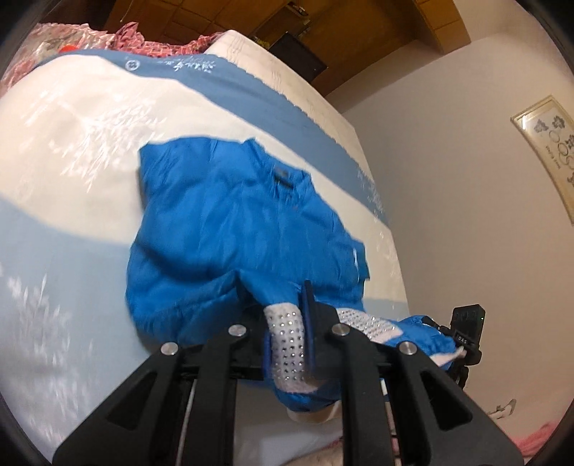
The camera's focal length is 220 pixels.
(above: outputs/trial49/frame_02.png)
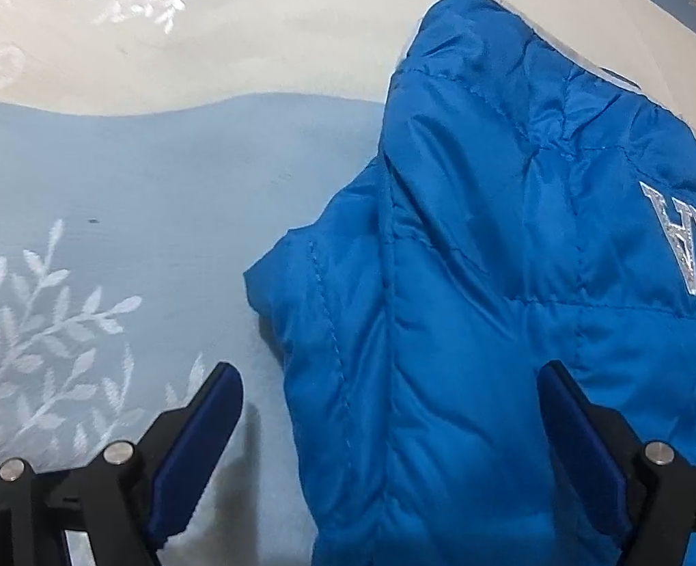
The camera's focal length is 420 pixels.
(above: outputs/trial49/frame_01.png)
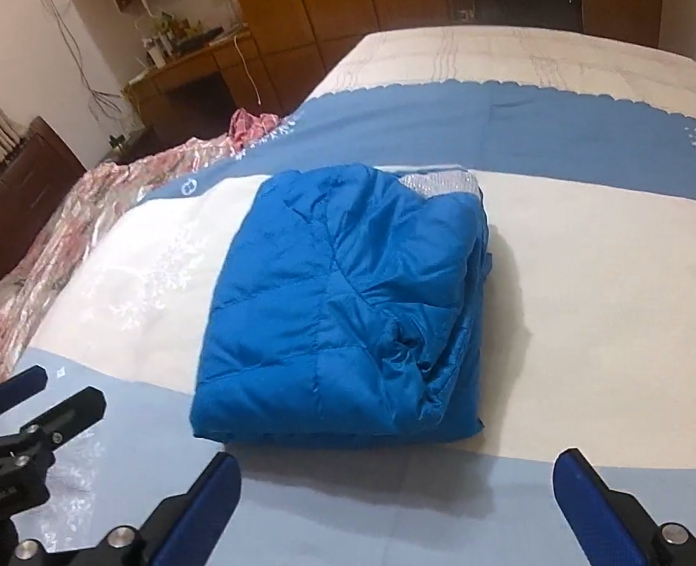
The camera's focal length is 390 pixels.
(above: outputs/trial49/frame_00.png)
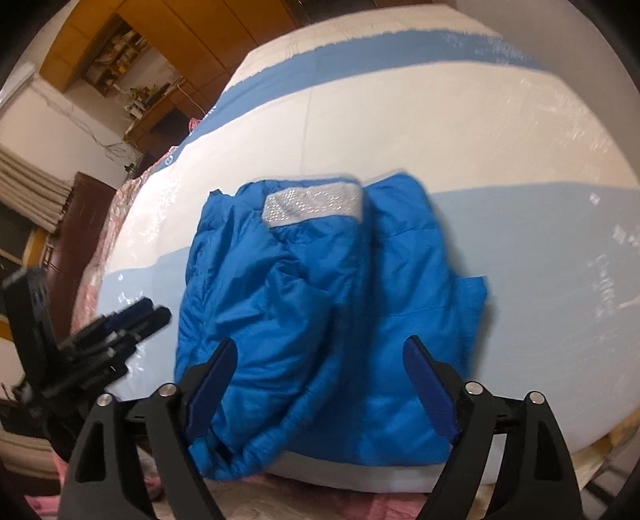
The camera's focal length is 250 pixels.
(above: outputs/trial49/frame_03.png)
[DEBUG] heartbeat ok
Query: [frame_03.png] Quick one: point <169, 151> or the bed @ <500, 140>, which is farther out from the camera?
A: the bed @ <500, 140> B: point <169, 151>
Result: B
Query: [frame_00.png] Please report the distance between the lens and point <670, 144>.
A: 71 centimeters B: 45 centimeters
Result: B
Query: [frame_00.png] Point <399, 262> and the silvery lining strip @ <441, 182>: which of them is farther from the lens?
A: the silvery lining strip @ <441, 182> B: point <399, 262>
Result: A
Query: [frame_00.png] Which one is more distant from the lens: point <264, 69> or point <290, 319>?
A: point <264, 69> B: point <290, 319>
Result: A
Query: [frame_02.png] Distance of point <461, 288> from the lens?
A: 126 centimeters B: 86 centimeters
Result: B
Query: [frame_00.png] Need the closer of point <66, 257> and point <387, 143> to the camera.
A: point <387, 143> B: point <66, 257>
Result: A
